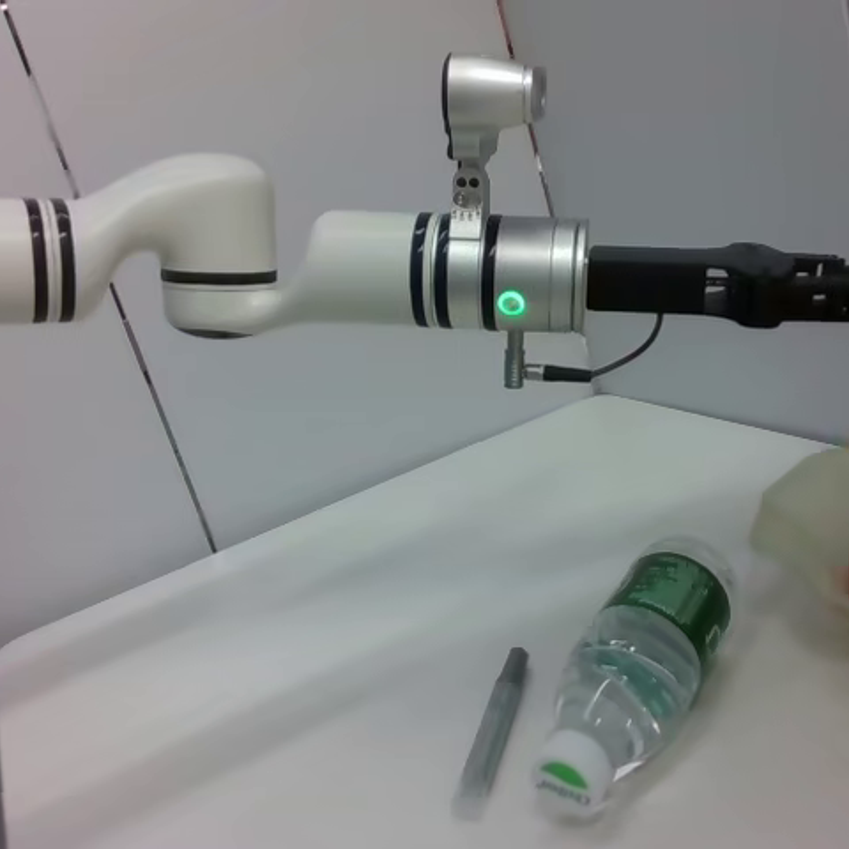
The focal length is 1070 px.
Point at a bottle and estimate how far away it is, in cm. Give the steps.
Location: (641, 664)
Endpoints: (574, 652), (688, 709)
Span in the image = sqrt((688 - 574)^2 + (709 - 652)^2) = 127 px
True span: about 5.9 cm
Depth = focal length * true span / span in the image = 1070 * 5.9 / 127 = 49.7 cm
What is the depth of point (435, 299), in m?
0.51
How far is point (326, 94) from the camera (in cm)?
91.8
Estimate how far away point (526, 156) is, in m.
1.01
